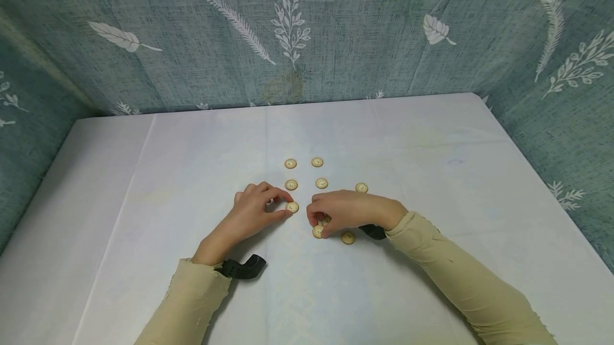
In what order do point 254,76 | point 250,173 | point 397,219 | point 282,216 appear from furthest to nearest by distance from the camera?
point 254,76 → point 250,173 → point 282,216 → point 397,219

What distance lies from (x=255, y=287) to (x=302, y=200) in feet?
0.573

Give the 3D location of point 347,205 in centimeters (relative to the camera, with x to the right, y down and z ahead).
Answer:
(4.7, 5.3, 34.0)

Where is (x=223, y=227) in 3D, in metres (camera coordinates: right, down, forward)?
(-0.139, 0.093, 0.354)

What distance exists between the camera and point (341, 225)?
35.9cm

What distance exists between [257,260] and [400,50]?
0.547 m

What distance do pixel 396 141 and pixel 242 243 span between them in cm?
39.8

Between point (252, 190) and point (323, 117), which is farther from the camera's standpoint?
point (323, 117)

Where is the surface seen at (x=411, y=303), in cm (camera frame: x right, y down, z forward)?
(14.8, 22.3, 35.6)

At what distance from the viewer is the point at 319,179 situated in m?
0.461

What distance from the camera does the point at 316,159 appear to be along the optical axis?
0.489 metres

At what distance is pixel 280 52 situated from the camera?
48.3 cm

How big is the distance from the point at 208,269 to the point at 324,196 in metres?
0.203

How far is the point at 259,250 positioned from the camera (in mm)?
393

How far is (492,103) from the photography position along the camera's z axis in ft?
1.949

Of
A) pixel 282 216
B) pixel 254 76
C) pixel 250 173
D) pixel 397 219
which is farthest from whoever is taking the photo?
pixel 254 76

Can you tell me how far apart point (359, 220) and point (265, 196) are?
16.0 centimetres

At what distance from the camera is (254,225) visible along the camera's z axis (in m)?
0.364

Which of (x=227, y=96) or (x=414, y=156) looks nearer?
(x=414, y=156)

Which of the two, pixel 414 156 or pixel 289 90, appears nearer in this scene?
pixel 414 156

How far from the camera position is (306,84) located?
554 mm

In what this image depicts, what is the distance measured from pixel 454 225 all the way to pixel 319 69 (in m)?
0.451

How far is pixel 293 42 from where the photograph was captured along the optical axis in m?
0.473
